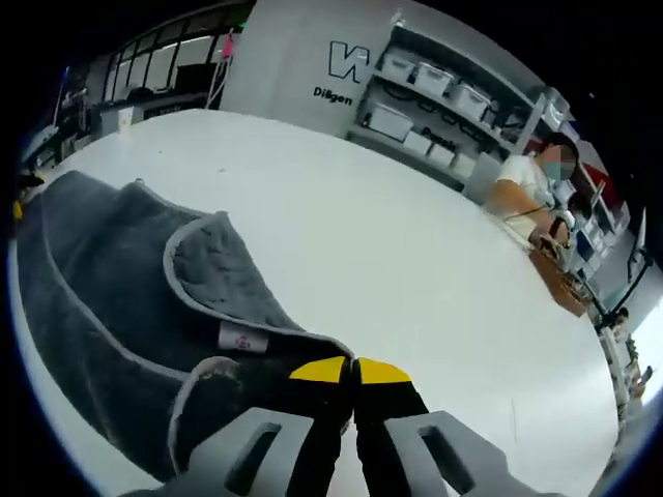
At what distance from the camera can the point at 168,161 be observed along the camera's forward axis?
0.921 feet

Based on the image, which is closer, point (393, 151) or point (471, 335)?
point (471, 335)

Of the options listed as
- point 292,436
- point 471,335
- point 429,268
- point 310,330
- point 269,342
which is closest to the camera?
point 292,436

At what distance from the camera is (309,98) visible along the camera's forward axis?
6.322 feet

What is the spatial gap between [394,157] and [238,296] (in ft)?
7.476

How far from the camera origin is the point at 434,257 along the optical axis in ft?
1.047

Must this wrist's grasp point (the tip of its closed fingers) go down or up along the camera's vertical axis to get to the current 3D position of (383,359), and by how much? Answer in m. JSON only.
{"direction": "down", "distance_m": 0.029}

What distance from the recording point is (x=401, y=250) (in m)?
0.298

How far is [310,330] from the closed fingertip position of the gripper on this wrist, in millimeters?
52

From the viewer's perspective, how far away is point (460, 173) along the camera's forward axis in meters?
1.854

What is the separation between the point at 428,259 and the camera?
306 mm

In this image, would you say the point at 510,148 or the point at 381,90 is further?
the point at 381,90

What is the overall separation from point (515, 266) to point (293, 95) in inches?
99.61

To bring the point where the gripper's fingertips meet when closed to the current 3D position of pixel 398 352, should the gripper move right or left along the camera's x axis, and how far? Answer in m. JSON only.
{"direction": "right", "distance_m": 0.037}

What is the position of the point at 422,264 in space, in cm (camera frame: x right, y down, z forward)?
(10.9, 0.9, 29.0)

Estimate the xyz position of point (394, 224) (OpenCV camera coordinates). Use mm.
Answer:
(84, -56, 350)

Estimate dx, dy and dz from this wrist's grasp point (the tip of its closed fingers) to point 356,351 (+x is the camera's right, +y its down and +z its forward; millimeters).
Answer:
(0, 20, 37)

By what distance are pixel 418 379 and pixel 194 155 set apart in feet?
1.613

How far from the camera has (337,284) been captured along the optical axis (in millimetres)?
212

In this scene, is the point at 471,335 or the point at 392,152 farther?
the point at 392,152

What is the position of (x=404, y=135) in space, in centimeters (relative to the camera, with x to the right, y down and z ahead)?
(57.8, -115.9, 177.4)

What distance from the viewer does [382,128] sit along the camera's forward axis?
1767 mm

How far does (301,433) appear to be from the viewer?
0.168 ft

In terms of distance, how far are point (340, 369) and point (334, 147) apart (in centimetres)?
64.3

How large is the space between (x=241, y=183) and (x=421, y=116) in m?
2.352

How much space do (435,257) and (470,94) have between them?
6.059 feet

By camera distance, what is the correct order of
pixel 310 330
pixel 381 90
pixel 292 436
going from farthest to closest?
pixel 381 90 > pixel 310 330 > pixel 292 436
